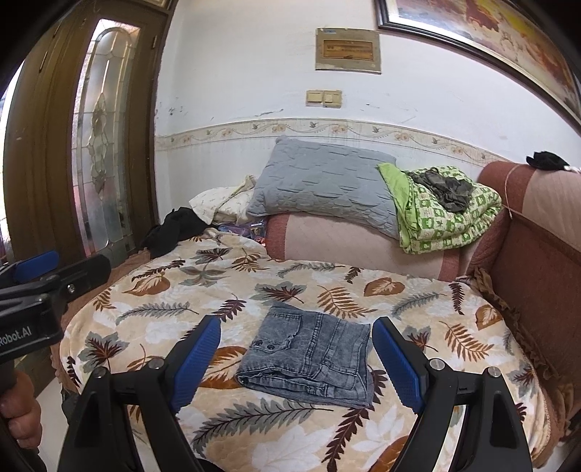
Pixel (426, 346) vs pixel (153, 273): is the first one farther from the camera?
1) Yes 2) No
2)

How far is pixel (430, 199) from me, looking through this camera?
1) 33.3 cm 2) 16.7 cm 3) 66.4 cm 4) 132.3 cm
3)

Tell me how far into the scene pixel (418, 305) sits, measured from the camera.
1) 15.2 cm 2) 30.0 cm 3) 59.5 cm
3)

